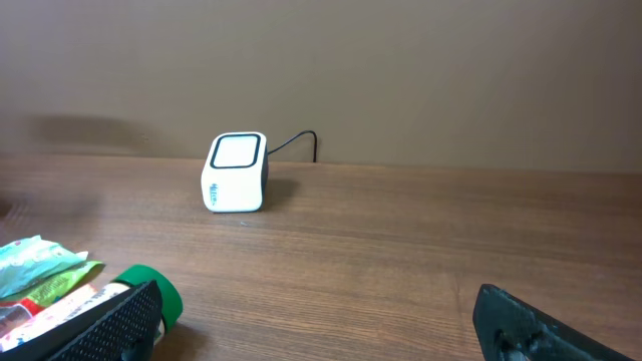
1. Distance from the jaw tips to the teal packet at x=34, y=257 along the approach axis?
0.210 m in the pointing direction.
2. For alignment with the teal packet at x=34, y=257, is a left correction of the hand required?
Yes.
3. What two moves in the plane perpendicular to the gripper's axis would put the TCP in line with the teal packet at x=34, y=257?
Move the gripper 0.311 m left and 0.152 m down.
